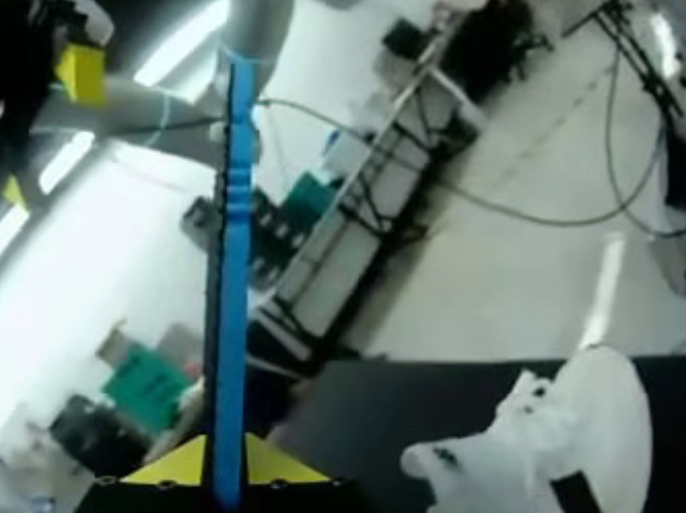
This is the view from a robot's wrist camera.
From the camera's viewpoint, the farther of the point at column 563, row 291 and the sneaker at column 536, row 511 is the point at column 563, row 291.
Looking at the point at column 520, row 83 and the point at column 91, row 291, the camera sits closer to the point at column 91, row 291.
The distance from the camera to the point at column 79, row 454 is 7.0 ft.
